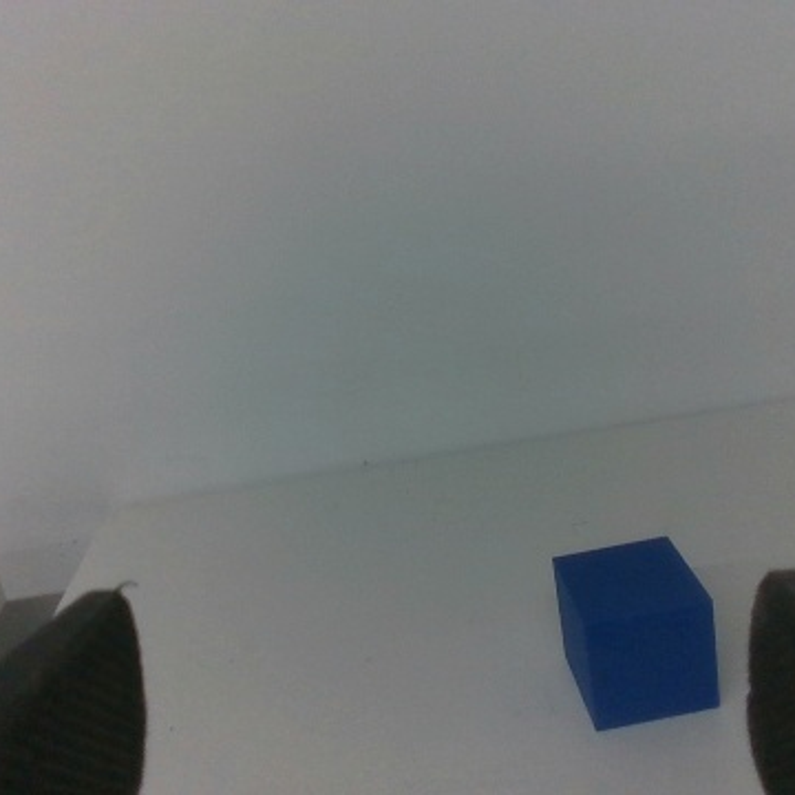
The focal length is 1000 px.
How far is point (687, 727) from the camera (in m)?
0.39
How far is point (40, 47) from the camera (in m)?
0.55
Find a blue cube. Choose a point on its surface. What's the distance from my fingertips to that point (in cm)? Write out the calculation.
Where the fingertips would meet: at (445, 658), depth ≈ 11.9 cm
Blue cube: at (639, 632), depth ≈ 37.5 cm
Ahead = object depth - fingertip depth = 37.5 - 11.9 = 25.6 cm
Right of the fingertips ≈ 8.1 cm
Down from the fingertips ≈ 5.7 cm
Distance = √(ahead² + right² + down²) = √(25.6² + 8.1² + 5.7²) = 27.4 cm
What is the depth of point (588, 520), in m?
0.55
